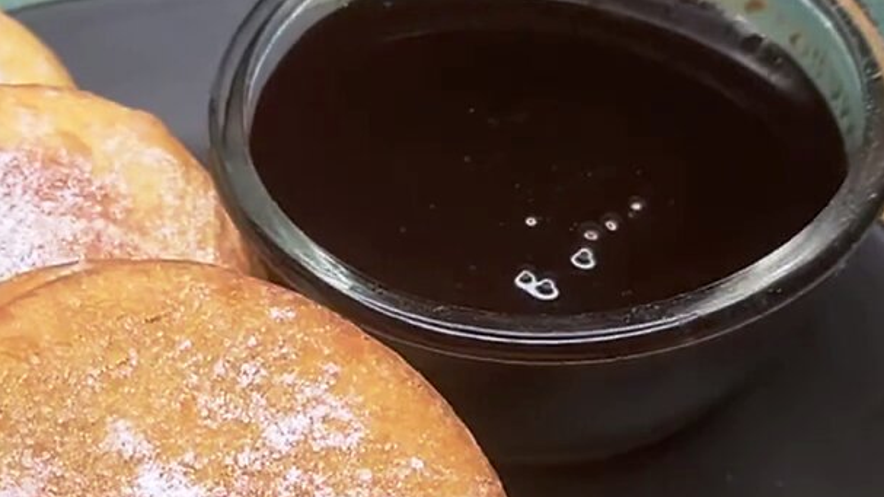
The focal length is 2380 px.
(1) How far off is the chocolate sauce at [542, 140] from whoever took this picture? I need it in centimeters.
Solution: 25.8
